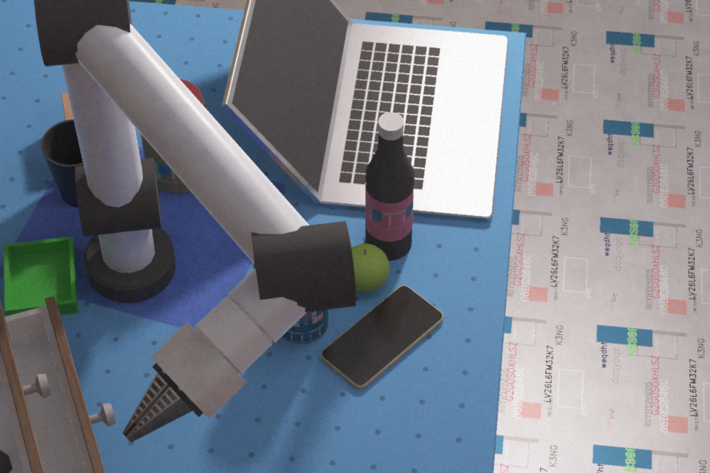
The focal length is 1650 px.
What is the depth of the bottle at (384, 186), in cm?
202.8
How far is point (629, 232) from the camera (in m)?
3.107
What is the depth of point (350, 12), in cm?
348.0
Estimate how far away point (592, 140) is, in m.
3.251
